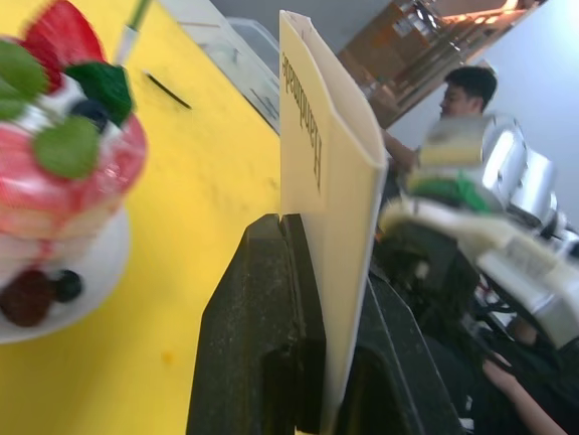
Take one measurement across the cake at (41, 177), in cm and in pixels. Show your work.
Physical size ~ 11.0 cm
Edges: (41, 13), (41, 320)
Apparent size = 320 - 13 = 307 px
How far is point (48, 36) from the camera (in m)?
0.14
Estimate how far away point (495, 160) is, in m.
0.21
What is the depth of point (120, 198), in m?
0.15
